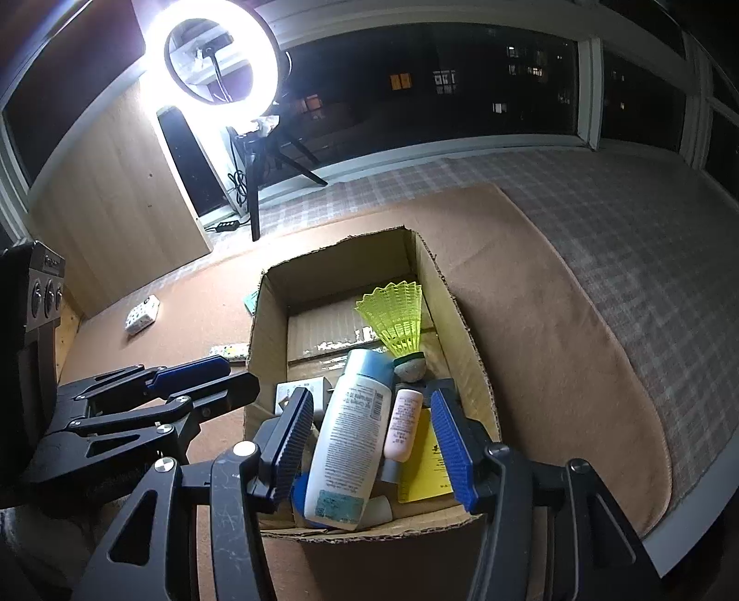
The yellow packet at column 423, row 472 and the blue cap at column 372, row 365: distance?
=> 4 in
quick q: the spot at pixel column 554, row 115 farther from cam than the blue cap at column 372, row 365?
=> yes
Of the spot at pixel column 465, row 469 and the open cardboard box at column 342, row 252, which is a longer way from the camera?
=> the open cardboard box at column 342, row 252
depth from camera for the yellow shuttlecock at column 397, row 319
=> 9 in
